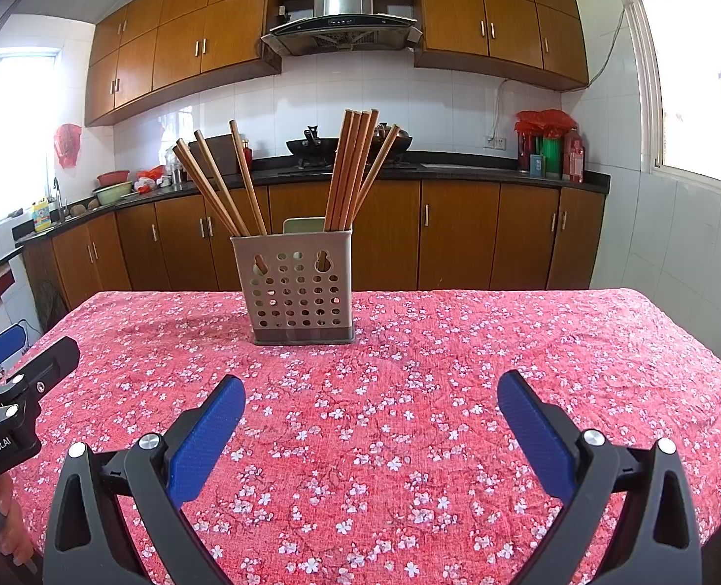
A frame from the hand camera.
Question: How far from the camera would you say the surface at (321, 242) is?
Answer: 31.4 cm

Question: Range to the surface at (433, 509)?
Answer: 17.4 cm

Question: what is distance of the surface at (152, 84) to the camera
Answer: 129.1 cm

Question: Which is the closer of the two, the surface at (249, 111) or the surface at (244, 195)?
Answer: The surface at (244, 195)

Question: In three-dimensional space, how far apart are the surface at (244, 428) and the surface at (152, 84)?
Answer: 223.1 cm

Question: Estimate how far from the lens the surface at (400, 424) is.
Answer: 25.6 cm

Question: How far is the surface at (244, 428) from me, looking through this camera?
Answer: 24.6 cm

